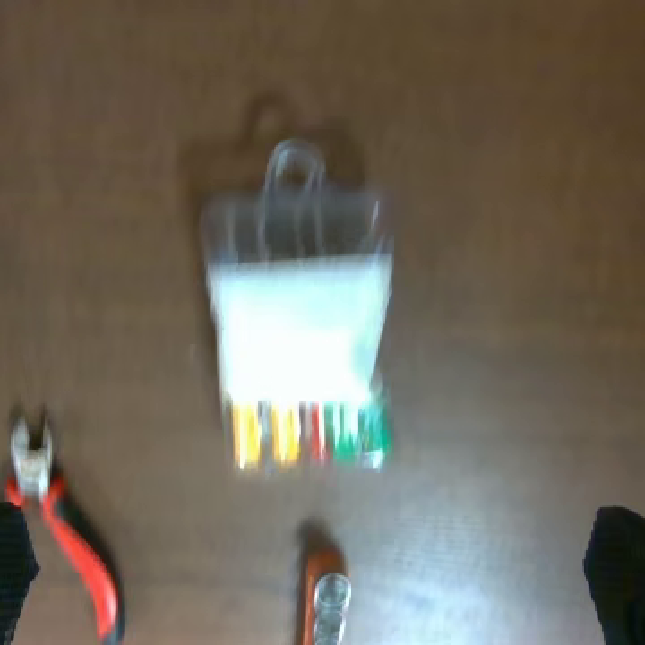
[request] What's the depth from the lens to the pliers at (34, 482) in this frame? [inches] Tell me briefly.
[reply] About 9.5 inches from the camera.
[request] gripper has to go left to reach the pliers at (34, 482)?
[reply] yes
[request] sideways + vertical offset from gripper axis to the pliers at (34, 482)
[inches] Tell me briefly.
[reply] The gripper should go 4.4 inches left and 3.6 inches down.
